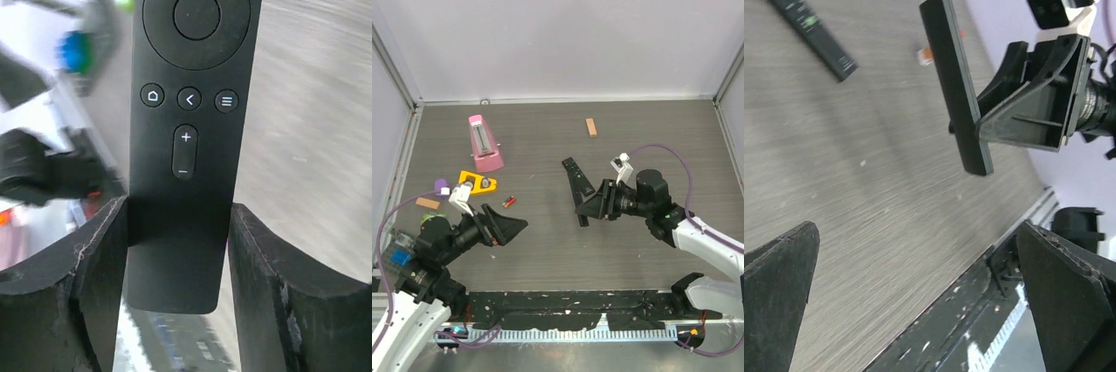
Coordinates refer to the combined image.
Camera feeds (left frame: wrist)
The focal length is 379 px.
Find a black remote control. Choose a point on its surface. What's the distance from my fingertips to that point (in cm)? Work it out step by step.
Where the fingertips would meet: at (179, 206), depth: about 14.9 cm
Black remote control: at (190, 83), depth: about 12.0 cm
Forward = object depth - fingertip depth = 12.0 - 14.9 = -2.9 cm
Right of the fingertips: about 0.4 cm
Down from the fingertips: about -4.2 cm
Total distance = sqrt(forward^2 + right^2 + down^2) = sqrt((-2.9)^2 + 0.4^2 + (-4.2)^2) = 5.1 cm
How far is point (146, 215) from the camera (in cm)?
13.8
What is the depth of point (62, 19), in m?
0.695
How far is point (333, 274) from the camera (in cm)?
7.6
